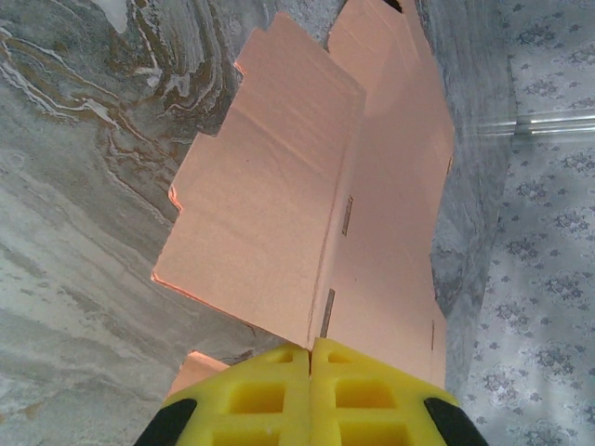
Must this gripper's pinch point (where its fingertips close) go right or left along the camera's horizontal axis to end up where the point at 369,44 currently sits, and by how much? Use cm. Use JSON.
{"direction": "right", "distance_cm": 3.9}

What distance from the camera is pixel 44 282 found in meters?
0.10

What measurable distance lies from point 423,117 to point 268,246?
21.8cm

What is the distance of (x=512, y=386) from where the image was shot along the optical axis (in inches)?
22.03

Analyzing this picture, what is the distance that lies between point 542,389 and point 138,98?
0.65 m

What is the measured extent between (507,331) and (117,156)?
2.141 ft

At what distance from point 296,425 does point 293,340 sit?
3.1 cm

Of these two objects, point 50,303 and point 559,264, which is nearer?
point 50,303

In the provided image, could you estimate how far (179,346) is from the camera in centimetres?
14.3

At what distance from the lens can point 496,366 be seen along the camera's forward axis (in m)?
0.58

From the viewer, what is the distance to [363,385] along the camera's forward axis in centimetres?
7.0

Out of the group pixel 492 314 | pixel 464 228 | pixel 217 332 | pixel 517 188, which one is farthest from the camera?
pixel 517 188

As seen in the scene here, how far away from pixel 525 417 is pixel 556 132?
0.50 meters

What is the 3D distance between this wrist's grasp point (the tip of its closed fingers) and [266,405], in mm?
23

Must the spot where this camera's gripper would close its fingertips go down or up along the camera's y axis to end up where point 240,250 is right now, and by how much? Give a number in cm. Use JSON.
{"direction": "up", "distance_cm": 2.9}

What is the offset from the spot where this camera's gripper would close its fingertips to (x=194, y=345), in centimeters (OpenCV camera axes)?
(-4.5, 1.5, 5.5)

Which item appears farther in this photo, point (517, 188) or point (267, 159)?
point (517, 188)

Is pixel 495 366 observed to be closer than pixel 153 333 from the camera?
No

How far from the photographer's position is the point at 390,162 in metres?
0.22

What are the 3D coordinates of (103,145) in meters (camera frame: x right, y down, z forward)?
(-0.063, -0.025, 0.115)

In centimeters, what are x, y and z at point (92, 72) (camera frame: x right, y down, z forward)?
(-6.4, -4.6, 11.0)

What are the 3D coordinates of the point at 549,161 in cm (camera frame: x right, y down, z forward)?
(46.1, -11.6, 67.1)

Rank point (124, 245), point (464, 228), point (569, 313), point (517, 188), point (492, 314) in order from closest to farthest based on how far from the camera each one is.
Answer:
point (124, 245), point (464, 228), point (569, 313), point (492, 314), point (517, 188)

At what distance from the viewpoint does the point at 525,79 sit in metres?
0.62

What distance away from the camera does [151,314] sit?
0.13 metres

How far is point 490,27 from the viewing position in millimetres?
457

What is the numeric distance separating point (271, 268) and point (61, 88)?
81 millimetres
